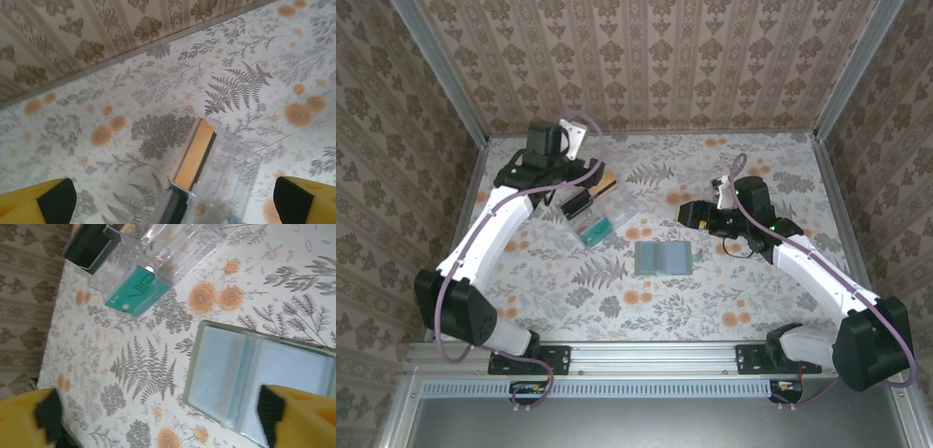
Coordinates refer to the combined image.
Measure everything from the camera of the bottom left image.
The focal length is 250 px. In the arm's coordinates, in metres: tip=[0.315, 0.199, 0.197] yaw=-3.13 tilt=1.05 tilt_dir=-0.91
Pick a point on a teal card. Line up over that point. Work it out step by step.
Teal card: at (136, 296)
Where the gripper would land: (310, 388)
Offset right in the image ≈ -0.197 m
Offset up in the image ≈ 0.133 m
Image right, in the arm's axes = (cos(yaw), sin(yaw)) = (cos(-3.13), sin(-3.13)) = (-1.000, -0.012)
Image up, in the arm's axes = (-sin(yaw), cos(yaw)) = (0.012, -1.000)
Move = offset right · image right + offset up · image up = -0.197 · (-1.000, -0.012) + 0.133 · (0.012, -1.000) = (0.199, -0.131) m
Target = tip + move = (0.315, 0.199) + (0.199, -0.131) = (0.514, 0.068) m
Length of the move = √(0.199² + (-0.131)²) = 0.238 m
Lined up already (within 0.02 m)? 0.238 ≥ 0.02, so no
